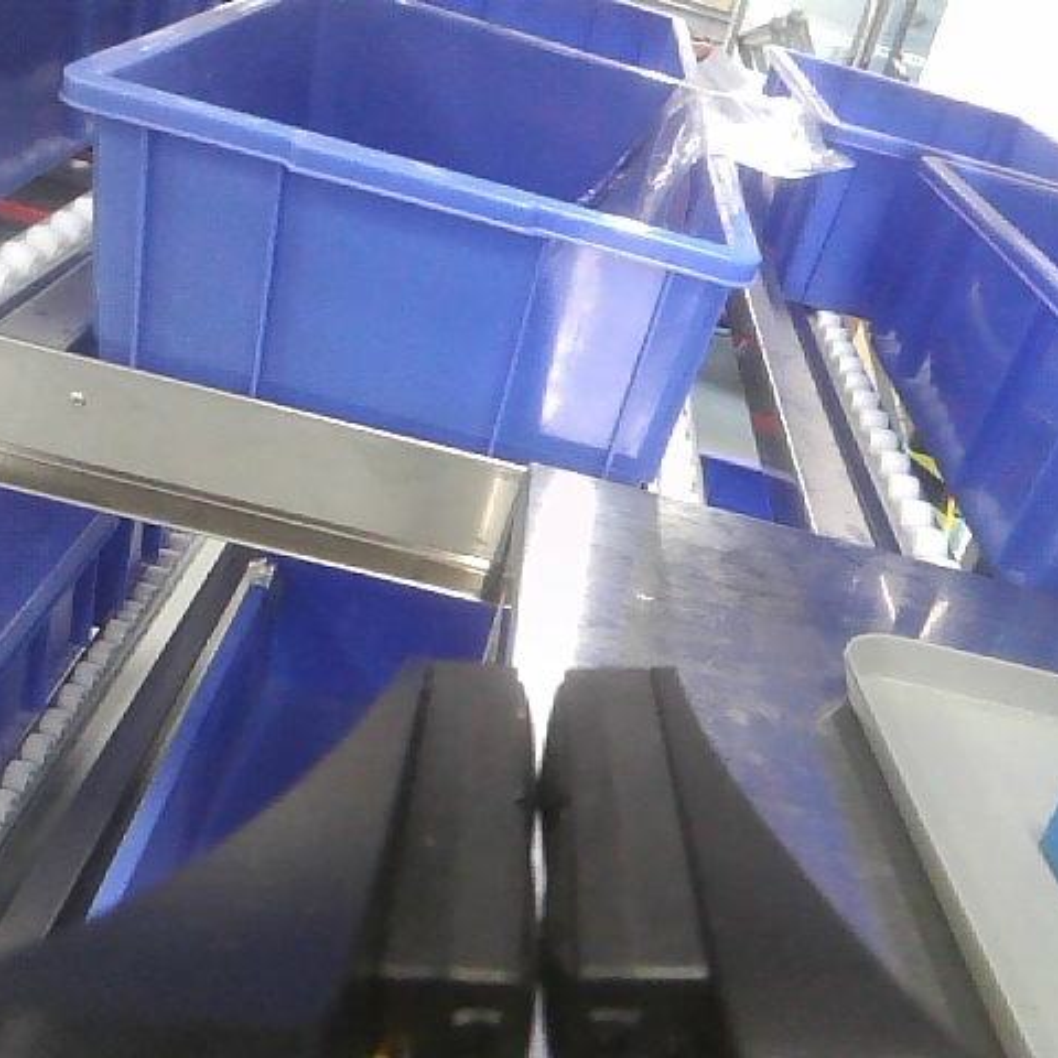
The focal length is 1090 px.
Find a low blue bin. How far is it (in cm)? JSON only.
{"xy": [349, 230], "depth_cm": 53.8}
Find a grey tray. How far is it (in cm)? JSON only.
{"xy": [979, 739], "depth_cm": 44.7}
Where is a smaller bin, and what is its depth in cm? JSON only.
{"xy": [843, 230], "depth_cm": 97.2}
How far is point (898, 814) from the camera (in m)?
0.386
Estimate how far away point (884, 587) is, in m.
0.566
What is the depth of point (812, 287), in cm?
100.9
